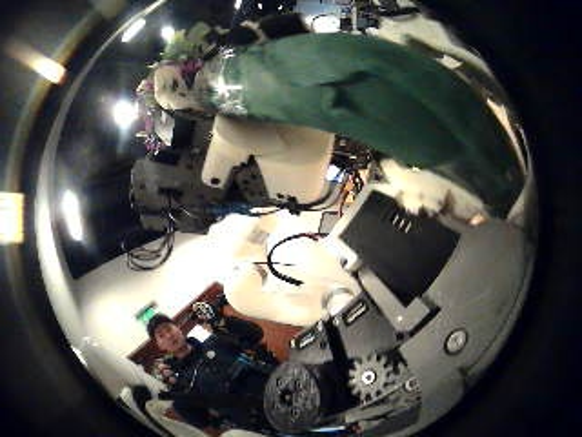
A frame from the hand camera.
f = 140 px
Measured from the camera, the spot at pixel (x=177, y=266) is 1.76 metres away.
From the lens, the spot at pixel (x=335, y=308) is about 0.31 metres away.
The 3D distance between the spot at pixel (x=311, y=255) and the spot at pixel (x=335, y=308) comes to 1.78 metres.
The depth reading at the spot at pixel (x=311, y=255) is 2.04 metres.
